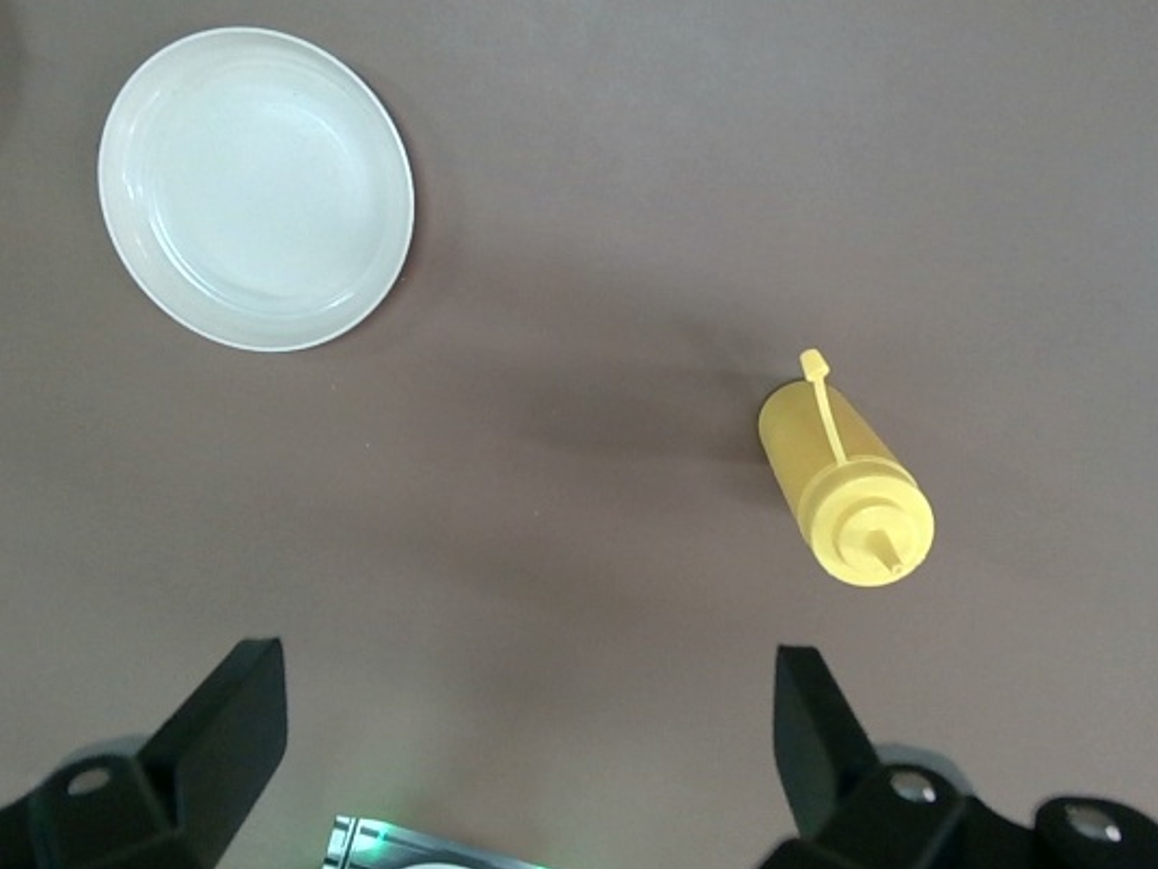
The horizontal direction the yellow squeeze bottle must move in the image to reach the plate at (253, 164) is left.
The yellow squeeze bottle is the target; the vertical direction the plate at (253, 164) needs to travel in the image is down.
